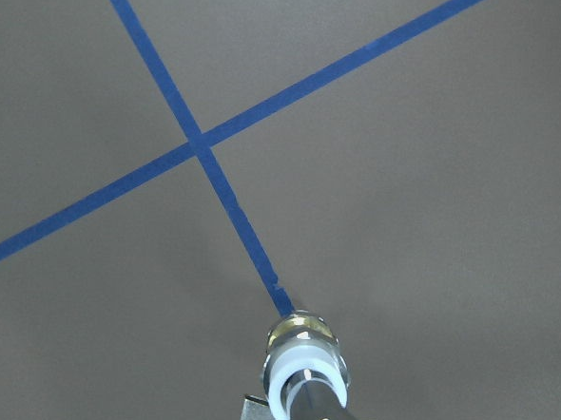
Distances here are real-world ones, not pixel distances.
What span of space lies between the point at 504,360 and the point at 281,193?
0.572 ft

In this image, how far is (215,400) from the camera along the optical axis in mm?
279

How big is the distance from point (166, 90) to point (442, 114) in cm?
17.5

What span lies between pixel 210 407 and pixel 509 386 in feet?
0.618

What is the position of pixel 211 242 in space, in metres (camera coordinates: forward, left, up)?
(0.279, 0.044, -0.021)

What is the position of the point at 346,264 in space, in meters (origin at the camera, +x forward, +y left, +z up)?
(0.276, -0.042, -0.034)

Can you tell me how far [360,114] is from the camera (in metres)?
0.276

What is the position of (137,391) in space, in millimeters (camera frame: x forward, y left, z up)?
(280, 91, -115)

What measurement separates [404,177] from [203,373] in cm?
17.8

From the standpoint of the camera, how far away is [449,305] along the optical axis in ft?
0.898

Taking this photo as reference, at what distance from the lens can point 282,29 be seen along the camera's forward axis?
277 mm

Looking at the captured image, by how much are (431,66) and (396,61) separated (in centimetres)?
2.2

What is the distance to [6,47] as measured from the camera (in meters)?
0.282

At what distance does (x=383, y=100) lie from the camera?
10.83 inches

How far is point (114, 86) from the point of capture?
28.0 cm

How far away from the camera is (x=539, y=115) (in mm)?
272

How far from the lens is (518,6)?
27.3 cm

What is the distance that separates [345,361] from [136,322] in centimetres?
13.5
